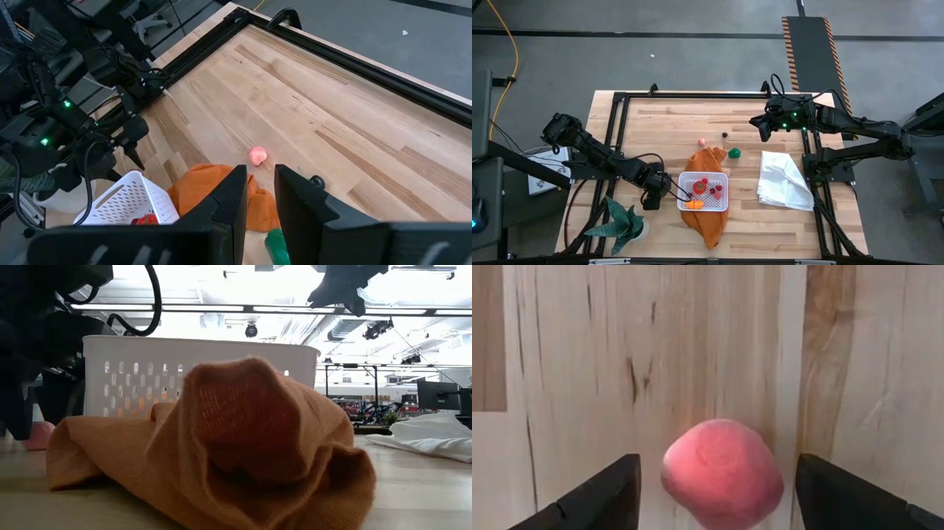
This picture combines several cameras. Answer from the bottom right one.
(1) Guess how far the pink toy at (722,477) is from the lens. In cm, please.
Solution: 10.2 centimeters.
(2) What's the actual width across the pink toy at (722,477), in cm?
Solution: 3.2 centimeters.
